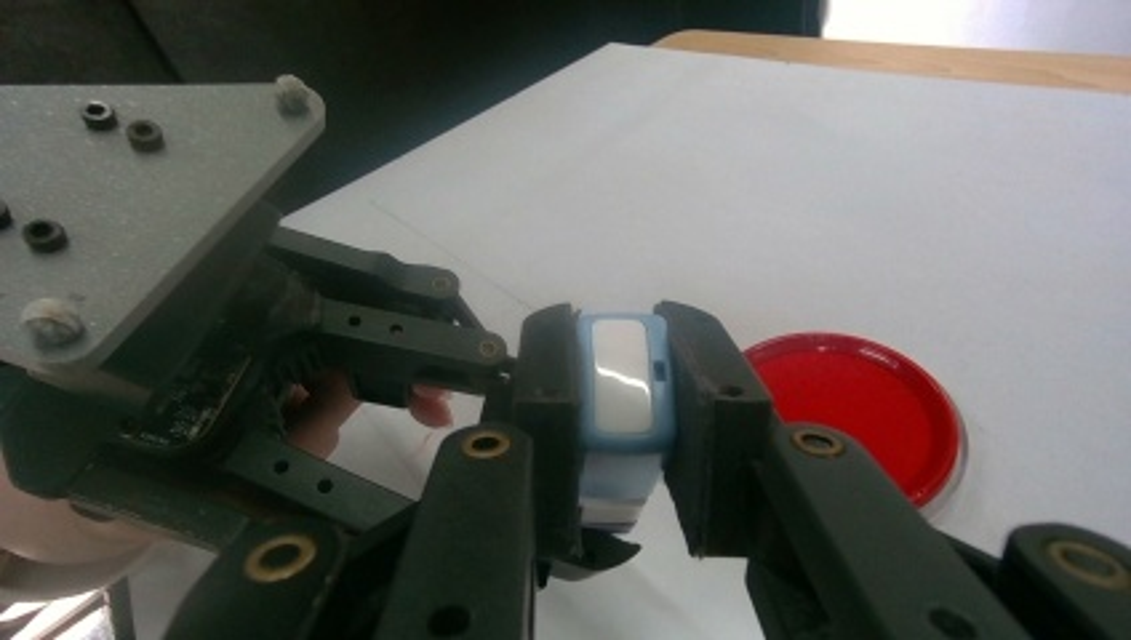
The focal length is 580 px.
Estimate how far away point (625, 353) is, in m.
0.09
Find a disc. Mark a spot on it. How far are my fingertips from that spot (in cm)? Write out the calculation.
Where the fingertips would meet: pixel (610, 353), depth ≈ 11.2 cm
Disc: pixel (852, 401), depth ≈ 19.2 cm
Forward = object depth - fingertip depth = 19.2 - 11.2 = 8.0 cm
Right of the fingertips ≈ 8.7 cm
Down from the fingertips ≈ 2.1 cm
Distance = sqrt(forward^2 + right^2 + down^2) = sqrt(8.0^2 + 8.7^2 + 2.1^2) = 12.0 cm
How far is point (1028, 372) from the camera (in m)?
0.20
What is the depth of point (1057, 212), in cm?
25.0
